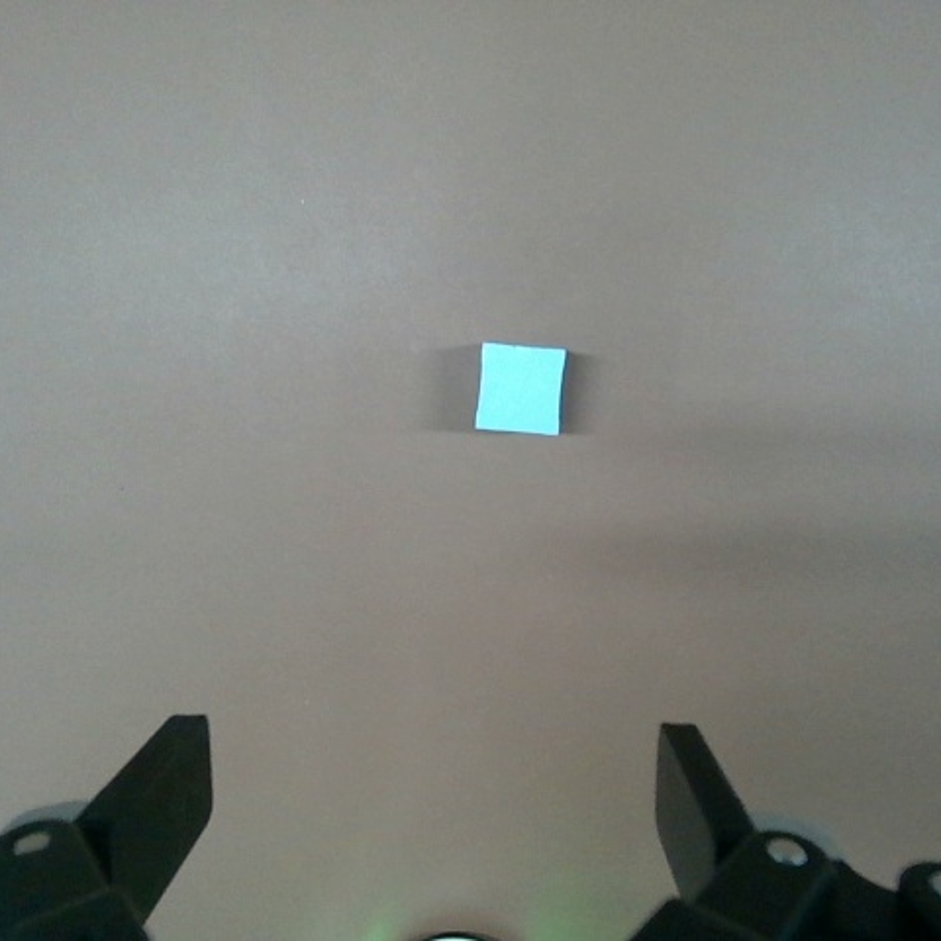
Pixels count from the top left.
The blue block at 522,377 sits 0.398 m from the gripper's fingertips.
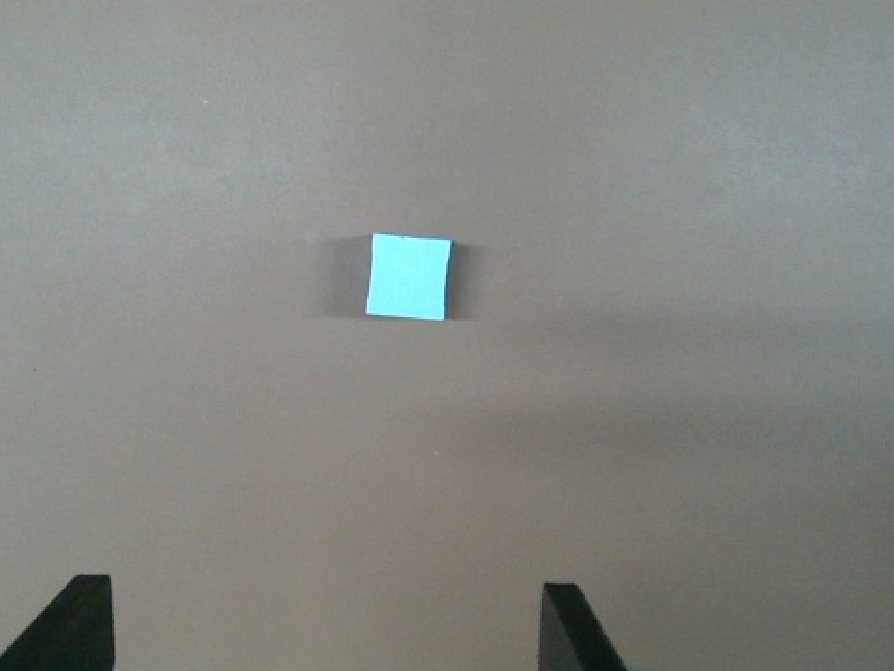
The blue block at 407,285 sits 0.405 m from the gripper's fingertips.
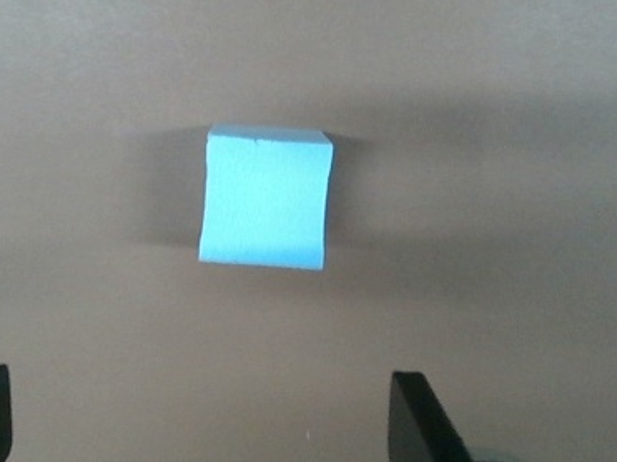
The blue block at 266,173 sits 0.151 m from the gripper's fingertips.
